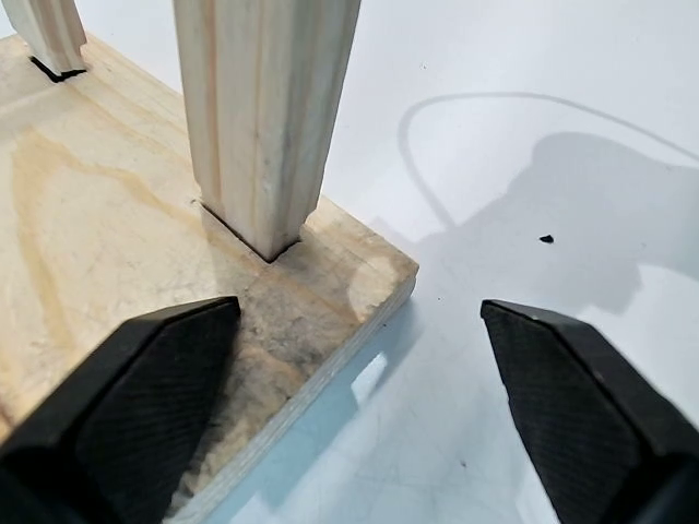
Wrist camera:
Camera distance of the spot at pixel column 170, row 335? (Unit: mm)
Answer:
about 68 mm
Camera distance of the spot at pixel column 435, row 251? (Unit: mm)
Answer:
about 140 mm
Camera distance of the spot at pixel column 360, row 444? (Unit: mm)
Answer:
about 101 mm
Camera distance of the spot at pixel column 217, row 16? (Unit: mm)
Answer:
about 67 mm
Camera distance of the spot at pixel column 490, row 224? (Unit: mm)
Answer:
about 150 mm
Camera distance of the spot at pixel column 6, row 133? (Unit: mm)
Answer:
about 124 mm
